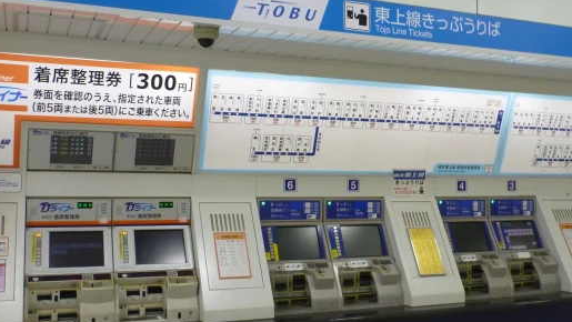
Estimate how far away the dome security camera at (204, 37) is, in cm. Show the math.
Edge pixels: (193, 33), (219, 33)
True size ≈ 14.5 cm
Size in the image = 219 - 193 = 26 px
Focal length ≈ 680 px
Distance from the camera = focal length * true size / size in the image = 680 * 14.5 / 26 = 379.2 cm
